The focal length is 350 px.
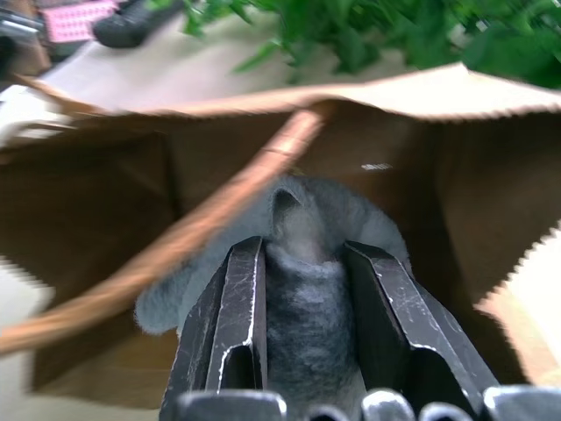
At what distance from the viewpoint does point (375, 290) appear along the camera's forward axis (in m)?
0.068

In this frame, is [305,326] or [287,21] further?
[287,21]

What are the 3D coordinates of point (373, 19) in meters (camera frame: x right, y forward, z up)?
(0.099, 0.346, 0.195)

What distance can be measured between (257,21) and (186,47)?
4.19 inches

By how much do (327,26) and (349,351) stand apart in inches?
14.78

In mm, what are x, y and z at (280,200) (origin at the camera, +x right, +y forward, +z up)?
(1, 92, 3)

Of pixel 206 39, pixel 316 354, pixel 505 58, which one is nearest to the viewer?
pixel 316 354

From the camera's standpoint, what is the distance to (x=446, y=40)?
0.304 metres

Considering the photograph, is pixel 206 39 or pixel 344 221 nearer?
pixel 344 221

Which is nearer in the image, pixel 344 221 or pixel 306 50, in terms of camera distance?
pixel 344 221

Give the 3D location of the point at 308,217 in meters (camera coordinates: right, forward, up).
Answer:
(0.009, 0.092, -0.002)

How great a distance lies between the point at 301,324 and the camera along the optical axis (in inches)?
3.02

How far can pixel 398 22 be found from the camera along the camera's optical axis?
0.325 metres

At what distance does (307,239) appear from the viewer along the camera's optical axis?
88 millimetres

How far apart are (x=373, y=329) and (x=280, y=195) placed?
41 millimetres

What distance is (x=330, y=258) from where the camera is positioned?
86 mm

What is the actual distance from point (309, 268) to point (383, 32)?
1.127 feet

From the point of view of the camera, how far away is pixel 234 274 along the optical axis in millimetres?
69

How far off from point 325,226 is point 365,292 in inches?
1.00

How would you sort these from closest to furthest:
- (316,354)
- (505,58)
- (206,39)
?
(316,354)
(505,58)
(206,39)

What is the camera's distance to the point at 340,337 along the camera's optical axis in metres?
0.077

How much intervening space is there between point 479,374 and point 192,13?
1.707 ft

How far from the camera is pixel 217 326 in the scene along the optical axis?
0.198 feet
